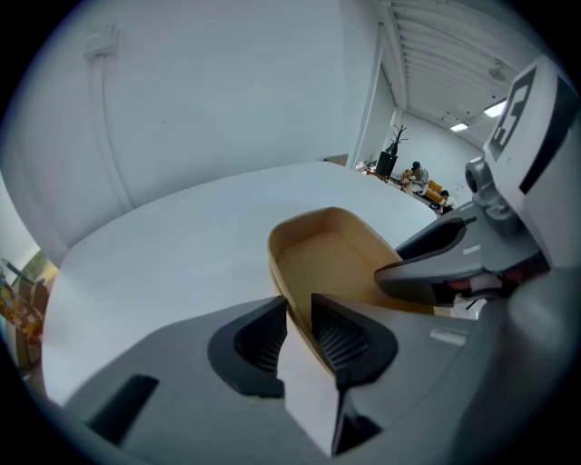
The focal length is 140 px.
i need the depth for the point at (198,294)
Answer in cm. 15.2 centimeters.
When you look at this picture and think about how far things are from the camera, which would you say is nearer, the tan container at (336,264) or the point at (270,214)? The tan container at (336,264).
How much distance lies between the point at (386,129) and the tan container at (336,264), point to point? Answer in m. 4.292 meters.
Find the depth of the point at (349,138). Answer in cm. 107.5 centimeters.
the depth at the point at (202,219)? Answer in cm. 25.7 centimeters.
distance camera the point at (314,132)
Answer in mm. 702 millimeters.
